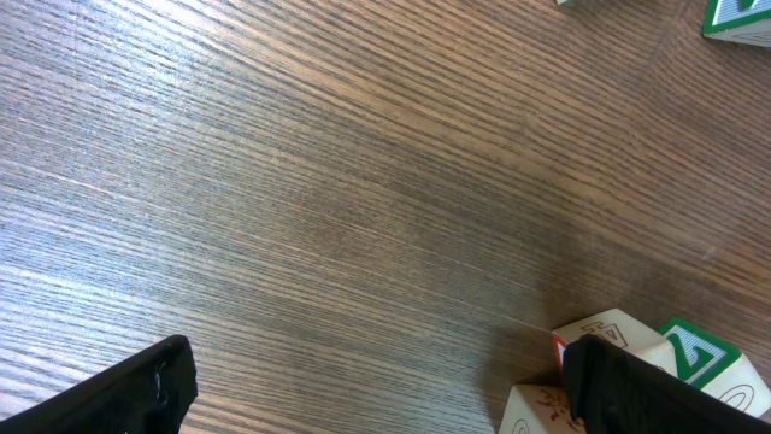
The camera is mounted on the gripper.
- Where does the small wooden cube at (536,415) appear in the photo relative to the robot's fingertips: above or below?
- below
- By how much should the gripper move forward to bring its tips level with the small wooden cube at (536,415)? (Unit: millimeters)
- approx. 29 mm
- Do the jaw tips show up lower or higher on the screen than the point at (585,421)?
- higher
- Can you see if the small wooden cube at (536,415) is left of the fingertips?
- no
